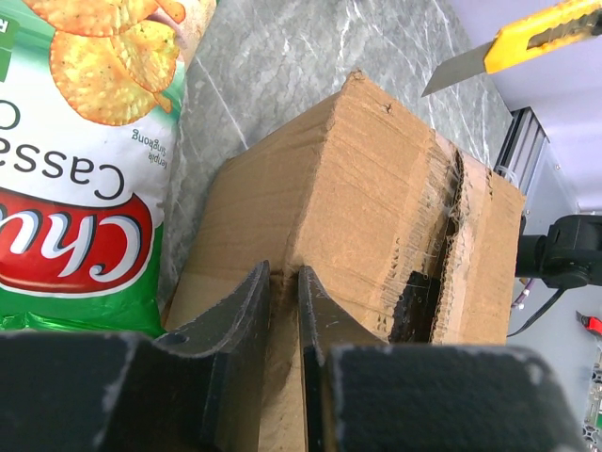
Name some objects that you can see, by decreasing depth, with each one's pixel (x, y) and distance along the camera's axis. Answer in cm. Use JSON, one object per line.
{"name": "green white chip bag", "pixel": [91, 91], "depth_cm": 18.5}
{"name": "brown cardboard box", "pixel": [356, 189], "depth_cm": 16.4}

